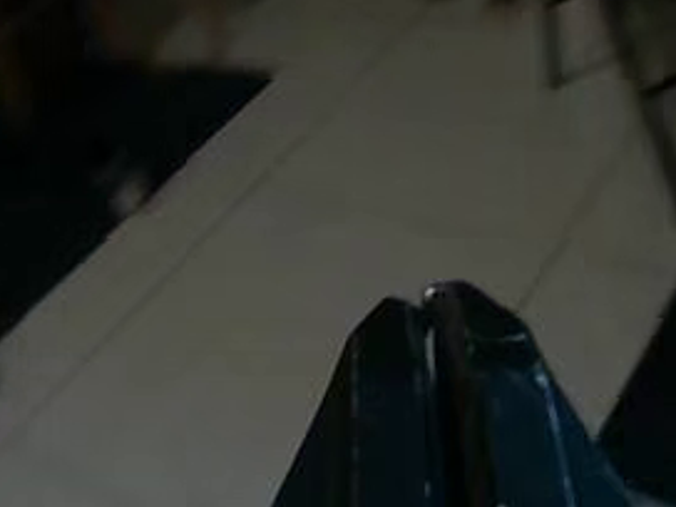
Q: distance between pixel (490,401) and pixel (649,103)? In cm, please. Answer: 125.9 cm
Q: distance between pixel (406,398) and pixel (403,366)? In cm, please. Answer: 0.4 cm
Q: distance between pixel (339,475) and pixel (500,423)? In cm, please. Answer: 1.3 cm
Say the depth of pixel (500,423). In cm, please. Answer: 7.8 cm
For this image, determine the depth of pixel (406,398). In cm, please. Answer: 8.1 cm
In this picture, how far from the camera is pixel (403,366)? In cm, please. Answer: 8.4 cm
